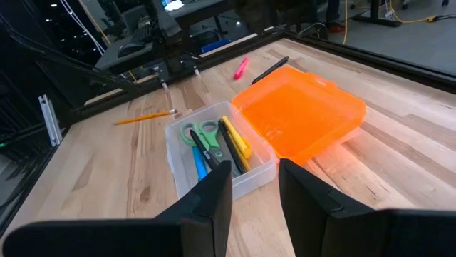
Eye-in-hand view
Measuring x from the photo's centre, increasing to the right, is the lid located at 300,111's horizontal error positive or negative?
positive
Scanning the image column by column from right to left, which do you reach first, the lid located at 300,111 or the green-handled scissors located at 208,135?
the lid
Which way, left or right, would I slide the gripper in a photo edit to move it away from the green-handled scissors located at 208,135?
right
